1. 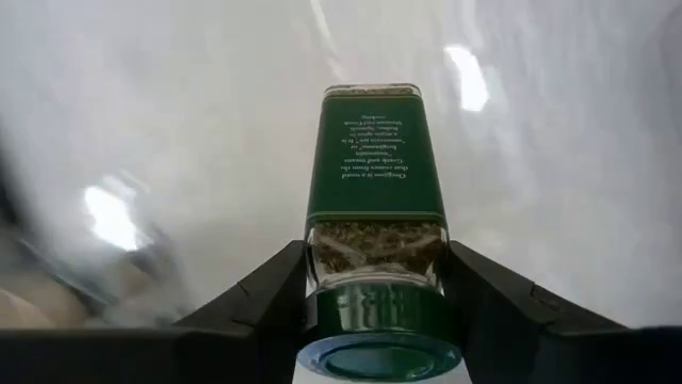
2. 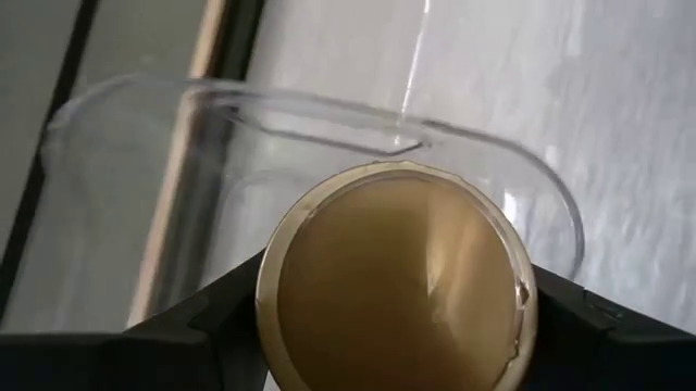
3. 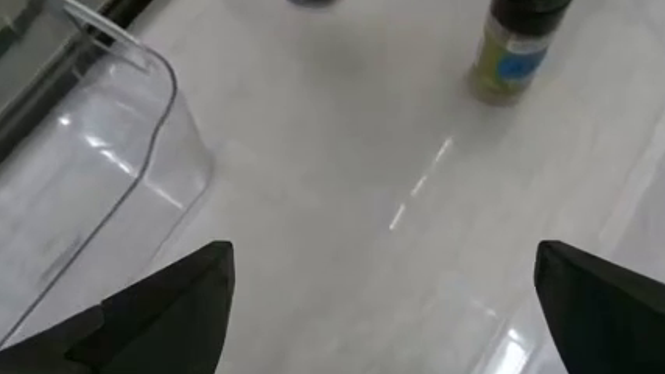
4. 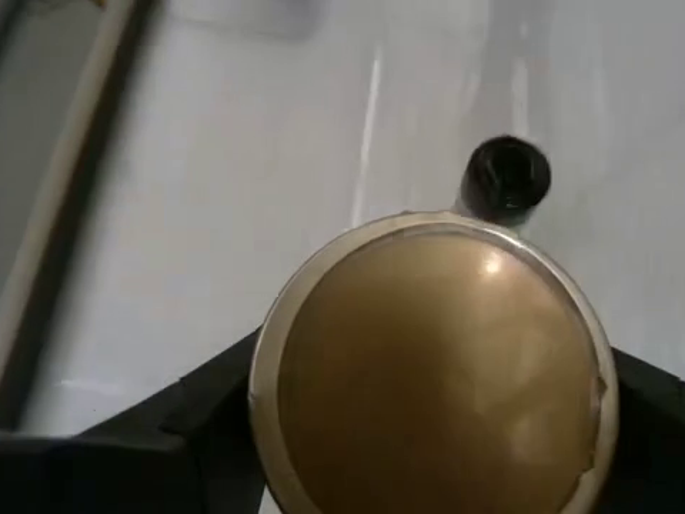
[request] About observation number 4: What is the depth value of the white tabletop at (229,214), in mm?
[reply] 358
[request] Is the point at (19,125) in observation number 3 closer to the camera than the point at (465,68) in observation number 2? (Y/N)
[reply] N.
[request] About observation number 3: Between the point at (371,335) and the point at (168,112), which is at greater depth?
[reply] point at (168,112)
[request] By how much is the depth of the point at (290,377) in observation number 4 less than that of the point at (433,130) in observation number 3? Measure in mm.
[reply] 299
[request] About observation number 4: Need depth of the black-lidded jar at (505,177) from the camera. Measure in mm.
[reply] 235
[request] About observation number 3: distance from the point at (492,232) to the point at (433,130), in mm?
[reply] 86
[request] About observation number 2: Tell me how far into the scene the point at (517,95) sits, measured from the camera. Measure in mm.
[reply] 206
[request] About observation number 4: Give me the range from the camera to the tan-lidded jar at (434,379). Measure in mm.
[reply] 72
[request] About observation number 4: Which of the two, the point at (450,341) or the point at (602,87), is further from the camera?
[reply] point at (602,87)
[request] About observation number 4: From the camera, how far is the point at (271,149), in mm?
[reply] 376
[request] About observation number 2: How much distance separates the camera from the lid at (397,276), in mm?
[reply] 78
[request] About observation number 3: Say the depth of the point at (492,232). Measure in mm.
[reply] 341
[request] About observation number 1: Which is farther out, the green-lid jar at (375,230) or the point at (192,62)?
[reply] point at (192,62)
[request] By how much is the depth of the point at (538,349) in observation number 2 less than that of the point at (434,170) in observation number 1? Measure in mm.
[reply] 37
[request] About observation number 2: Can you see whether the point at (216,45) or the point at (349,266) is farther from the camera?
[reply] point at (216,45)
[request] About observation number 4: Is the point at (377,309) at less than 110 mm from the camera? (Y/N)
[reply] Y.
